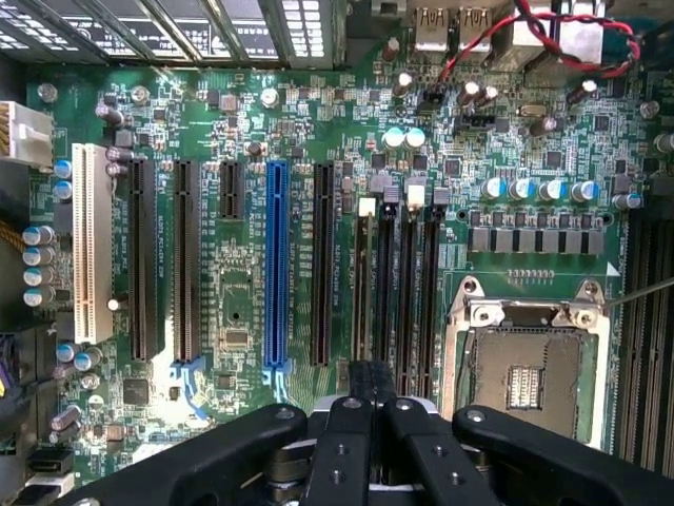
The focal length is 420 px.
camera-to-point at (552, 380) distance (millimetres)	193
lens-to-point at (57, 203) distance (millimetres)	187
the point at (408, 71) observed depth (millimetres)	185
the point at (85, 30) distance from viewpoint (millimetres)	186
